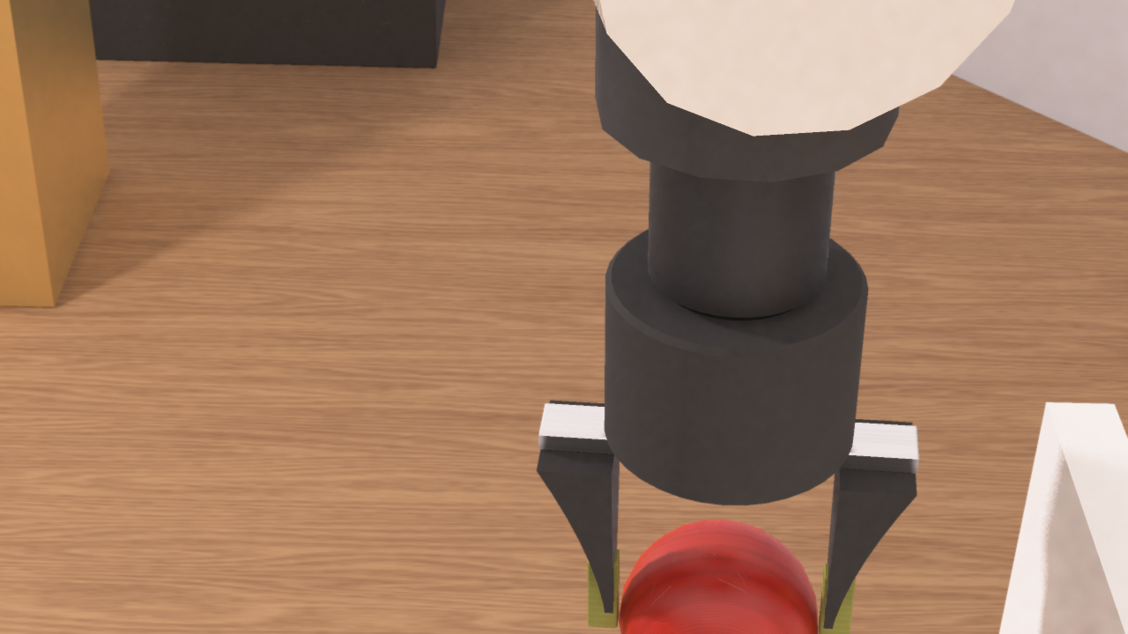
Okay, the spot at x=649, y=371 versus the spot at x=228, y=122: which one's closer to the camera? Answer: the spot at x=649, y=371
I need to know: is the spot at x=838, y=625 over 1 meter from the camera? Answer: nope
How far away from the viewer does the spot at x=839, y=185 sit, in meters? Answer: 3.1 meters
Which one is farther, camera-wise: the spot at x=505, y=432 or the spot at x=599, y=133? Answer: the spot at x=599, y=133
depth of the spot at x=38, y=382
Report lengths in meters. Answer: 2.6 meters
Next, the distance between the spot at x=649, y=371 and the spot at x=228, y=122. Report lengths in meters. Answer: 2.8 meters
